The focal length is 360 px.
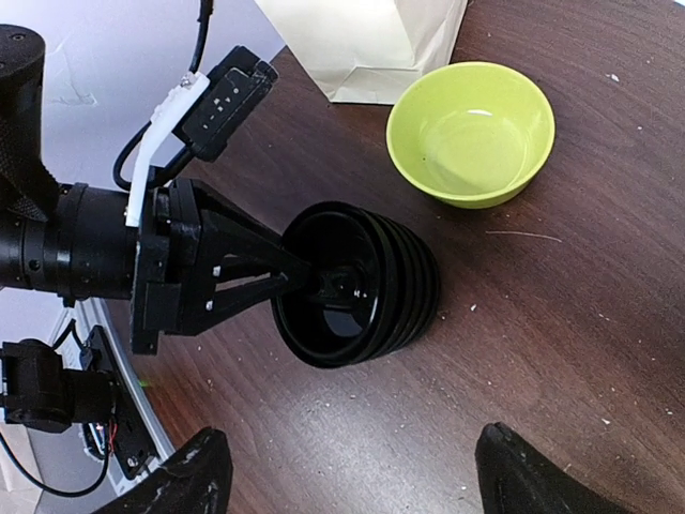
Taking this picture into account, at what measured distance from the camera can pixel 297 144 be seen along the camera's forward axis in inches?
13.54

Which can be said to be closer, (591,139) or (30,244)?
(30,244)

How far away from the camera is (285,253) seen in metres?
0.20

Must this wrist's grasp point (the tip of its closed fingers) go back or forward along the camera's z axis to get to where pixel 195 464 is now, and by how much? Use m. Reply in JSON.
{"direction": "back", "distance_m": 0.021}

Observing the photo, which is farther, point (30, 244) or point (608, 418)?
point (608, 418)

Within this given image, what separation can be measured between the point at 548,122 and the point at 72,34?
47.0cm

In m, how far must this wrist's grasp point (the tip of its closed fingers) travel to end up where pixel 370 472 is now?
0.17

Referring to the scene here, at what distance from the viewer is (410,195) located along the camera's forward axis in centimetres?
27.7

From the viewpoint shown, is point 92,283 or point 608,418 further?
point 608,418

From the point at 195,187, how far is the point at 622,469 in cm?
31.6

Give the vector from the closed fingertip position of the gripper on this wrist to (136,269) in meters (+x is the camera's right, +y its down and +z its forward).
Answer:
(-0.088, -0.048, 0.040)

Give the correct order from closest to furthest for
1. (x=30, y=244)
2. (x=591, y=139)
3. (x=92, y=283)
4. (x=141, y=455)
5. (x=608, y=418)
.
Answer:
(x=30, y=244) → (x=92, y=283) → (x=608, y=418) → (x=591, y=139) → (x=141, y=455)

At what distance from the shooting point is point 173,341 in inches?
13.26

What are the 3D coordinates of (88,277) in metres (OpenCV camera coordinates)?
(-0.123, 0.011, 0.142)

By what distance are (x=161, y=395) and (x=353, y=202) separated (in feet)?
0.91

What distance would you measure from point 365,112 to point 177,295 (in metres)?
0.24

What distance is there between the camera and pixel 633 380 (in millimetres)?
173

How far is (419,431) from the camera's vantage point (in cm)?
22.3

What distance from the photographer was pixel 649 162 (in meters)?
0.20

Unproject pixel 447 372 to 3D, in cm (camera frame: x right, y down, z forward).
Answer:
(6.7, 7.9, 22.8)

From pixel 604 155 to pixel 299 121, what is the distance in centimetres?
28.3

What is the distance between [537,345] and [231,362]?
0.25m

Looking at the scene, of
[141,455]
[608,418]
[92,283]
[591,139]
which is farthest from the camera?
[141,455]

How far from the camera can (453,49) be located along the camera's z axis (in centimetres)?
30.4

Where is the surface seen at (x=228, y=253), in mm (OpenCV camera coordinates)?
(-58, 0, 170)

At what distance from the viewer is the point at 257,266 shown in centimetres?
22.6

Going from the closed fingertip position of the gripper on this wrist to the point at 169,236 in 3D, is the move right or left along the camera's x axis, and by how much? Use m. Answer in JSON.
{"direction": "left", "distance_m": 0.078}
